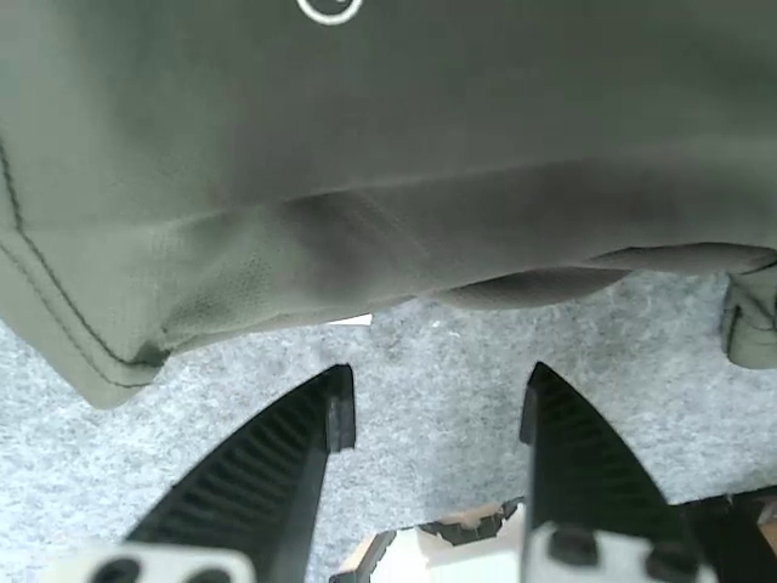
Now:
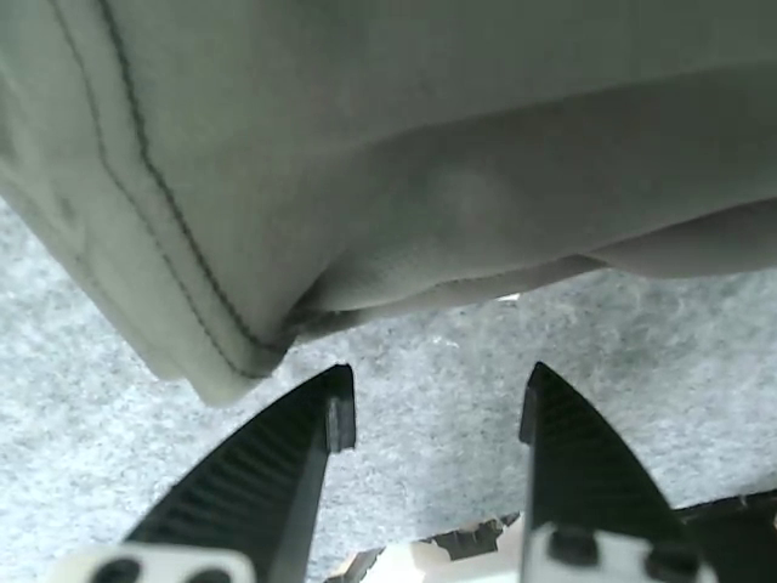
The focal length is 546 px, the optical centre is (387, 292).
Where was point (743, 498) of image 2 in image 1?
[730, 497]
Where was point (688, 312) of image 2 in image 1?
[656, 309]
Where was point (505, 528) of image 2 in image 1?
[505, 521]
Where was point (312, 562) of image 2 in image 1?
[330, 548]
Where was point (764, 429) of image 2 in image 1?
[740, 425]
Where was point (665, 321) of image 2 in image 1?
[637, 316]
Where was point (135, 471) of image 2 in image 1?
[181, 447]
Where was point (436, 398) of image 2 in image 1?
[441, 385]
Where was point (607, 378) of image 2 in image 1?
[591, 369]
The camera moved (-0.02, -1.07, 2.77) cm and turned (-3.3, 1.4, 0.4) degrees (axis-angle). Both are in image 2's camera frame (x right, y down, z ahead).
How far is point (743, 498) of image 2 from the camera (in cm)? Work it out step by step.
Match in image 1: (730, 497)
Lens distortion: small
Corrected for the turn = (730, 497) rotated by (3.3, -1.4, -0.4) degrees = (707, 457)
Shift in y = 457 - 498 = -41 px
Pixels from centre = 457 - 292 = 165 px
Depth = (focal length · move down - pixels from centre · move ahead) / shift = (546 · (-1.07) - 165 · 2.77) / (-41) = (-584.22 - 457.05) / (-41) = -1041.27 / (-41) = 25.4 cm
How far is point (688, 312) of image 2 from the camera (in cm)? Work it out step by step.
Match in image 1: (656, 309)
Lens distortion: small
Corrected for the turn = (656, 309) rotated by (3.3, -1.4, -0.4) degrees = (640, 276)
Shift in x = 640 - 688 = -48 px
Pixels from centre = 640 - 387 = 253 px
Depth = (focal length · move right - pixels from centre · move ahead) / shift = (546 · (-0.02) - 253 · 2.77) / (-48) = (-10.92 - 700.81) / (-48) = -711.73 / (-48) = 14.8 cm
